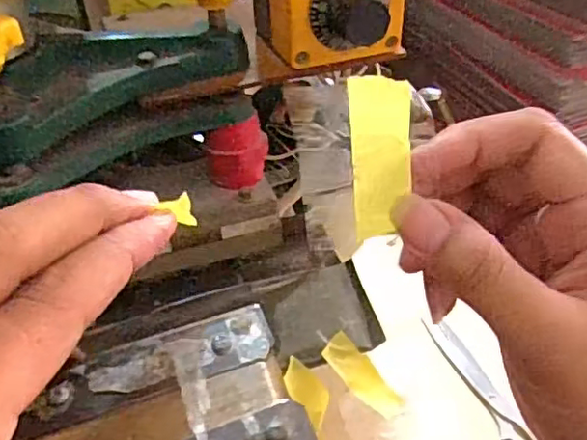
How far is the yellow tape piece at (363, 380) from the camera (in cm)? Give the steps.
Endpoints: (330, 338), (395, 416)
True span ~ 6.2 cm
Span in pixels = sqrt((395 - 330)**2 + (416 - 338)**2) = 102 px
Focal length ~ 620 px
Depth = focal length * true span / span in pixels = 620 * 6.2 / 102 = 37.7 cm
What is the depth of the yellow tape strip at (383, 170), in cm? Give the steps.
Endpoints: (376, 75), (387, 235)
True span ~ 5.4 cm
Span in pixels = sqrt((387 - 376)**2 + (235 - 75)**2) = 160 px
Depth = focal length * true span / span in pixels = 620 * 5.4 / 160 = 20.9 cm
